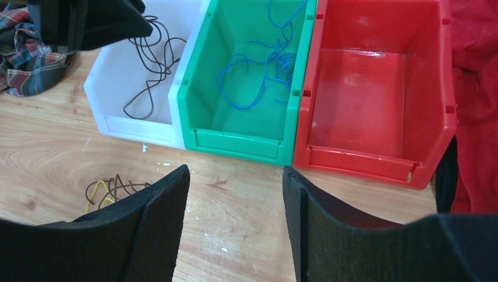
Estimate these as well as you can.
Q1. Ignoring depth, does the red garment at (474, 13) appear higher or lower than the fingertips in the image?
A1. higher

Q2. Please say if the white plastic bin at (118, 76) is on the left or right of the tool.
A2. left

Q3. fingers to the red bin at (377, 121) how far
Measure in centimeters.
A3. 20.7

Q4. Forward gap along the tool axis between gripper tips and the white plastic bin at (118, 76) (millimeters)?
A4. 184

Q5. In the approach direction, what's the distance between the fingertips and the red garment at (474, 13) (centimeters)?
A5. 18.7

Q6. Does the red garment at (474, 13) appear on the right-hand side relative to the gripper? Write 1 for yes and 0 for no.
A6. 1

